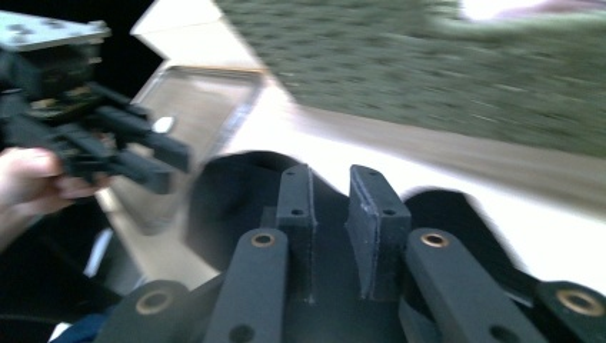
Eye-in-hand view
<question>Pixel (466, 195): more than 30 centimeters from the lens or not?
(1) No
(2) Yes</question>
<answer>(1) No</answer>
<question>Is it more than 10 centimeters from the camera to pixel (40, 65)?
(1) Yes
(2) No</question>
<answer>(1) Yes</answer>
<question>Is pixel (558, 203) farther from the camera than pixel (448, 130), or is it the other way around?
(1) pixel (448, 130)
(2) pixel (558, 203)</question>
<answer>(1) pixel (448, 130)</answer>
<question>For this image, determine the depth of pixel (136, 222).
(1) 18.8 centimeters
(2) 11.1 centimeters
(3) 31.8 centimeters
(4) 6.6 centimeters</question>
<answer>(3) 31.8 centimeters</answer>
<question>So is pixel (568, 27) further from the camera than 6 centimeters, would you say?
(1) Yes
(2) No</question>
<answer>(1) Yes</answer>
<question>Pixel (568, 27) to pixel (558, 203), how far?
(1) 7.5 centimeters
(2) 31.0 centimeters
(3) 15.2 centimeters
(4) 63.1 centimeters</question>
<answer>(1) 7.5 centimeters</answer>
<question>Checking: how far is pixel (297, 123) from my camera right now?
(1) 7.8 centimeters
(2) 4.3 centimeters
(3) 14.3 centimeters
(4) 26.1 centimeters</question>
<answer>(4) 26.1 centimeters</answer>
